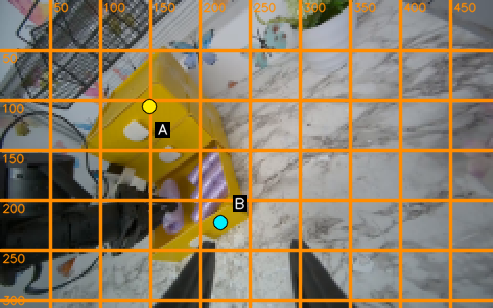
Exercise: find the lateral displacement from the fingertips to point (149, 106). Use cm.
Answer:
Left: 17.1cm.
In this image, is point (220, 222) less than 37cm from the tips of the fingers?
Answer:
Yes.
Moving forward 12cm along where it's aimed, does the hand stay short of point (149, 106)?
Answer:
Yes.
